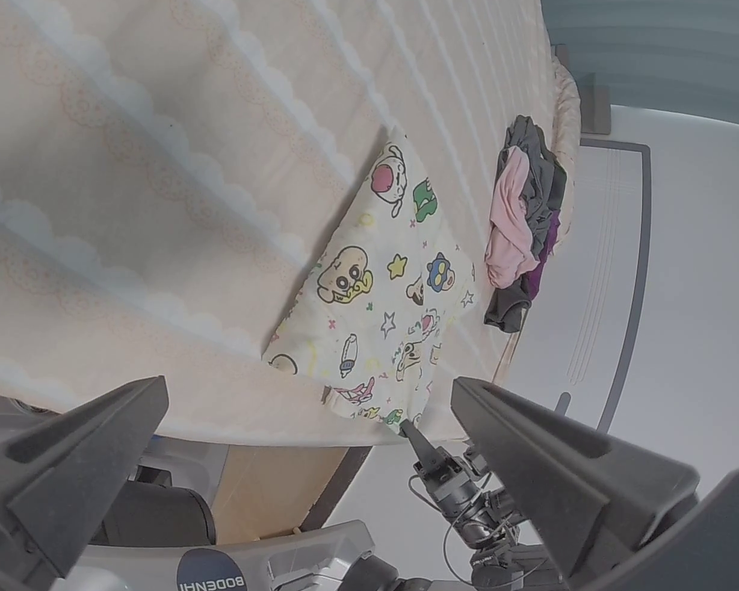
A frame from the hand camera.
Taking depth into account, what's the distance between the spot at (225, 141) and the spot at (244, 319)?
0.117 m
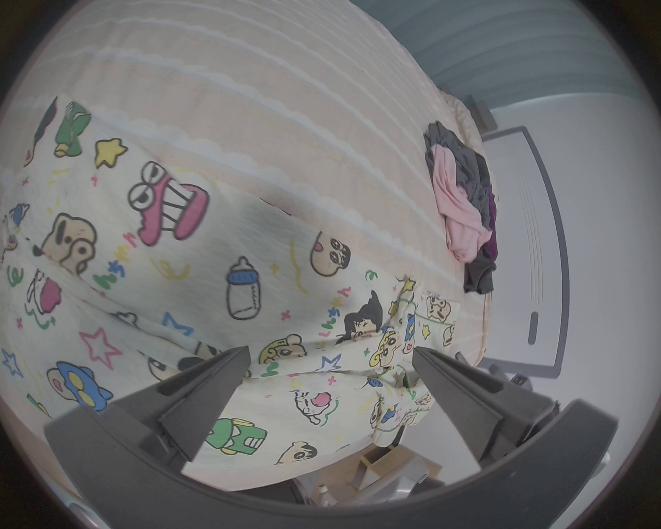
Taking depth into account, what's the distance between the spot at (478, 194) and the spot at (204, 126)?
0.562 m
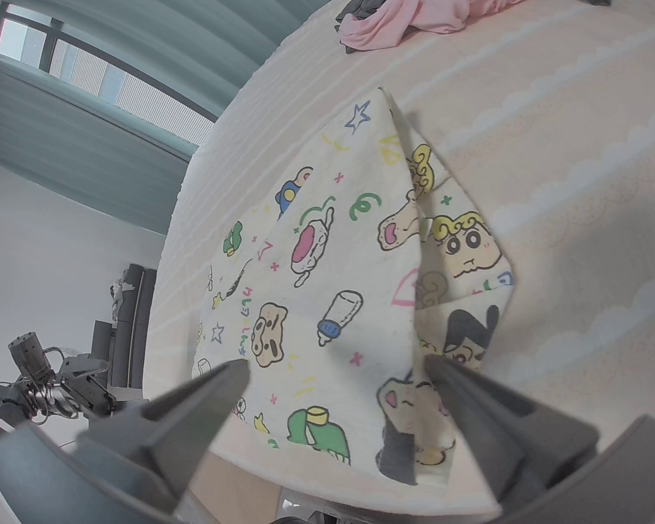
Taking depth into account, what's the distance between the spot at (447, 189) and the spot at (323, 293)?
0.107 m
